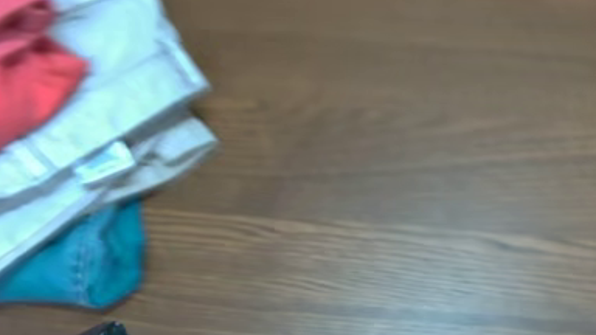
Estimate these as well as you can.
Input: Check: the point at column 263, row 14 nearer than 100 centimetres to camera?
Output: yes
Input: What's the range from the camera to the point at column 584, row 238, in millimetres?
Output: around 415 millimetres
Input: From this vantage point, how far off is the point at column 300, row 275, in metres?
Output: around 0.419 metres
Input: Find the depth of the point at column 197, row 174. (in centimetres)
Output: around 46.9 centimetres
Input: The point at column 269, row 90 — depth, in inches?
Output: around 20.0 inches
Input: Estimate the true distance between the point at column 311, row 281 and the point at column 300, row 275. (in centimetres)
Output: around 1.0 centimetres
